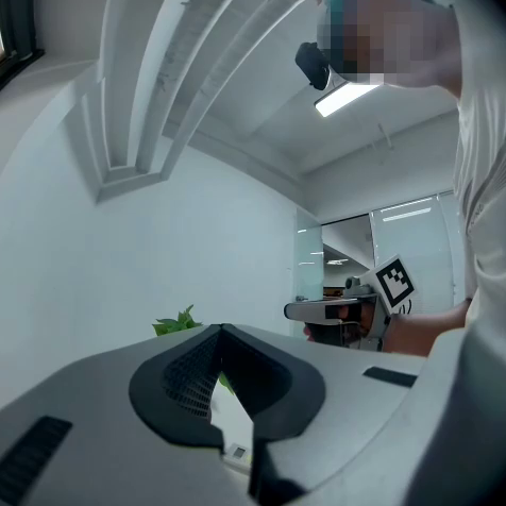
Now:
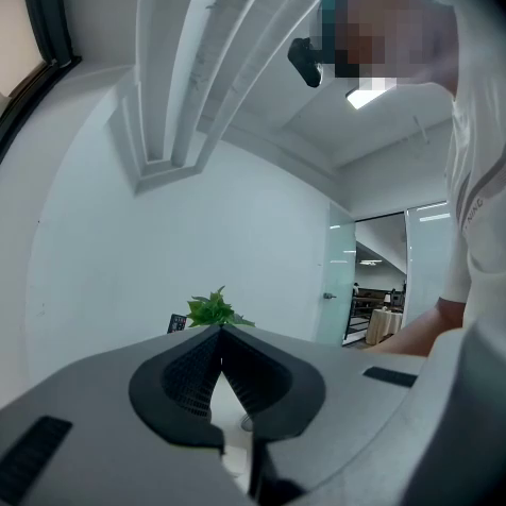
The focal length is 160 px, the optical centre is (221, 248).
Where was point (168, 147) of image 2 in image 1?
[132, 151]
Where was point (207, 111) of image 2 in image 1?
[175, 116]
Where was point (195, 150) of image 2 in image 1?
[160, 156]
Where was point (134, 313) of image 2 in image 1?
[100, 333]
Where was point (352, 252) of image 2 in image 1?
[320, 254]
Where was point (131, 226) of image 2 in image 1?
[91, 238]
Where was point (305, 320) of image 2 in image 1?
[280, 324]
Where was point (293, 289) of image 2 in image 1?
[266, 295]
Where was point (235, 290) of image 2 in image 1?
[207, 301]
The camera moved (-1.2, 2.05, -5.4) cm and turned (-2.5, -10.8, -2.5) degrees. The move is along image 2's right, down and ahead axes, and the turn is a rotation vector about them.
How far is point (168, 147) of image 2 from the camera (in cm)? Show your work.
In image 1: (132, 151)
Lens distortion: too large to triangulate
Estimated depth ≈ 127.2 cm
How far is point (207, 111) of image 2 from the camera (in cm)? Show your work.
In image 1: (175, 116)
Lens distortion: too large to triangulate
Estimated depth ≈ 172.3 cm
